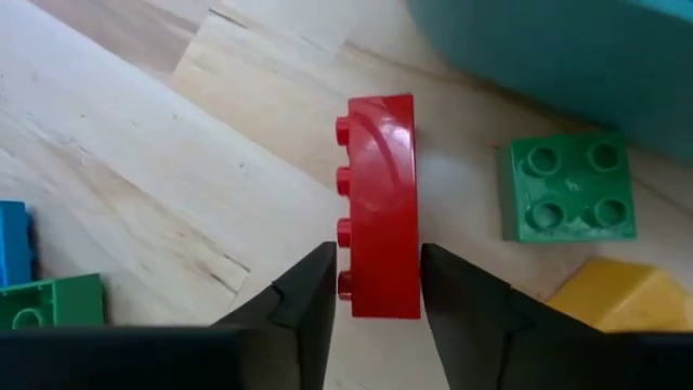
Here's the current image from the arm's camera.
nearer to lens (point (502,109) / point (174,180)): point (502,109)
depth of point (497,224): 123 mm
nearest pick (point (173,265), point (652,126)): point (652,126)
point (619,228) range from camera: 96 mm
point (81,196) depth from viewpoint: 158 mm
